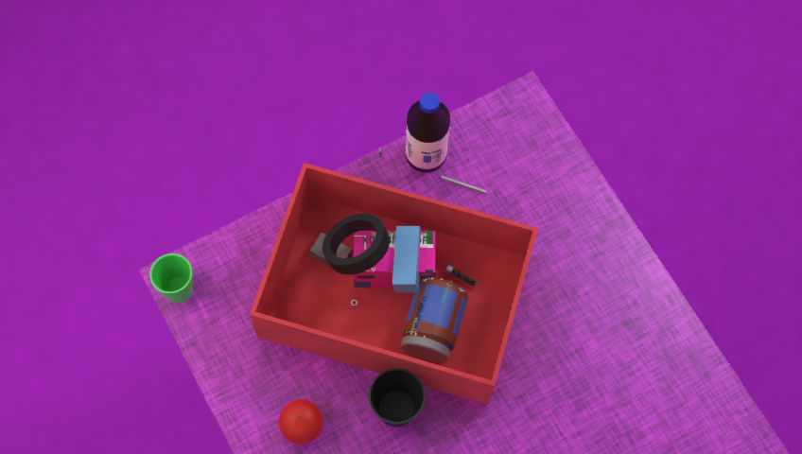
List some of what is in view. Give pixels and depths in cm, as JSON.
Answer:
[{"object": "block", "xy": [407, 259], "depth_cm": 196.2}, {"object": "bottle", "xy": [427, 133], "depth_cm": 199.1}]

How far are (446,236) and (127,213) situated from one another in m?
1.024

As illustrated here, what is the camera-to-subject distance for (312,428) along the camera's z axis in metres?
1.911

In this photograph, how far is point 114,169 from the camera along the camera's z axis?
9.439 ft

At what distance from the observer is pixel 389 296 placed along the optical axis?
204.1cm

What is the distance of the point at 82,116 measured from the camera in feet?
9.593

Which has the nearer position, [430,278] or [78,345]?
[430,278]

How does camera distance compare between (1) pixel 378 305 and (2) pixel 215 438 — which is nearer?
(1) pixel 378 305

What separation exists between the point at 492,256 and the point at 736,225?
983 millimetres

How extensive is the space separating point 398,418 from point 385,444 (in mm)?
44

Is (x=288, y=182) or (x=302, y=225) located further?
(x=288, y=182)

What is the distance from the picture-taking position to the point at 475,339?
6.619 ft

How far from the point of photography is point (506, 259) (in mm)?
2066

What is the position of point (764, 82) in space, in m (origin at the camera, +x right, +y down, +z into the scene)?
(0.850, -0.337, 2.975)

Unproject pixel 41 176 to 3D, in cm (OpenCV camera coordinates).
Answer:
(-81.1, -11.4, 286.9)

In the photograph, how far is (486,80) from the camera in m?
2.969

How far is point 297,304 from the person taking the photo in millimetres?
2035

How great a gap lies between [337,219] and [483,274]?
25.6 cm
